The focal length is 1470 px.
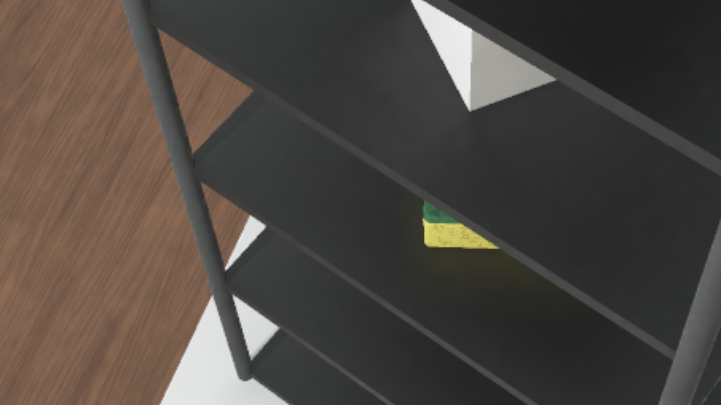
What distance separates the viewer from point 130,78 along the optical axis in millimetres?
2184

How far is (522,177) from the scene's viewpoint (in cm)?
58.4

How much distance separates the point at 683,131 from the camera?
437mm

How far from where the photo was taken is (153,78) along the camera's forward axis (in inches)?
26.55

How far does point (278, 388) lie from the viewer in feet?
3.184

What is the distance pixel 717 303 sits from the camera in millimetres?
486

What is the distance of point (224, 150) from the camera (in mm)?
753
